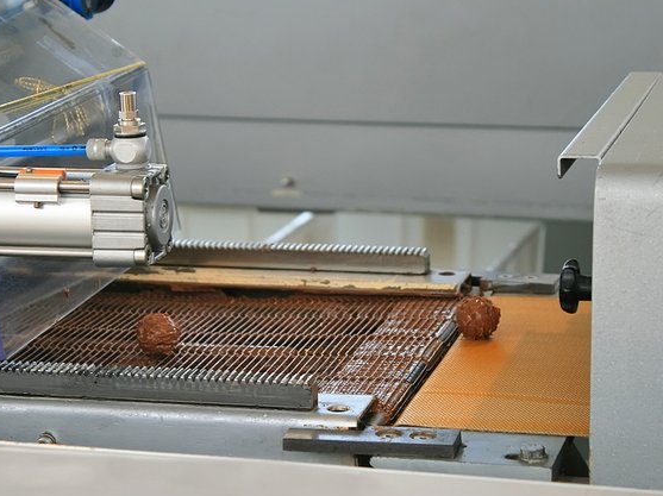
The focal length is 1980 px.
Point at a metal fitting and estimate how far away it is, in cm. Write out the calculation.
Position in the image: (122, 151)
Edge pixels: (86, 149), (151, 152)
Size in pixels = √((151 - 86)² + (152 - 149)²) = 65 px
Actual size ≈ 4.7 cm
Distance = focal length × actual size / size in pixels = 1980 × 4.7 / 65 = 143.2 cm
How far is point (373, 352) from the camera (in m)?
1.651
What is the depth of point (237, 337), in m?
1.707
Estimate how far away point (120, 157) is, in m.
1.429
